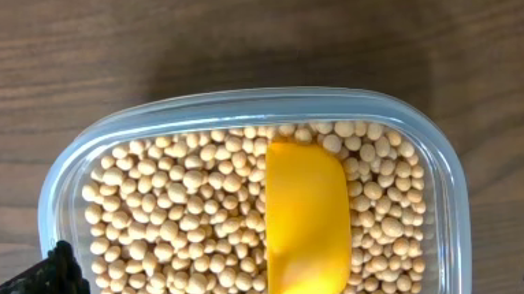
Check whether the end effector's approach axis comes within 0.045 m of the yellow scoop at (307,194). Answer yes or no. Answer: Yes.
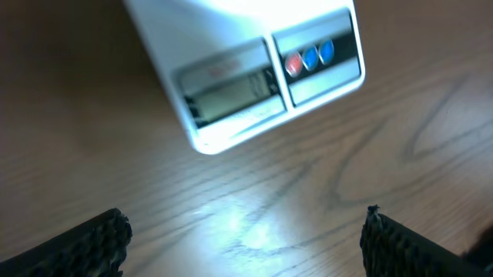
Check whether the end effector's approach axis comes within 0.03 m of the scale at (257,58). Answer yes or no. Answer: No.
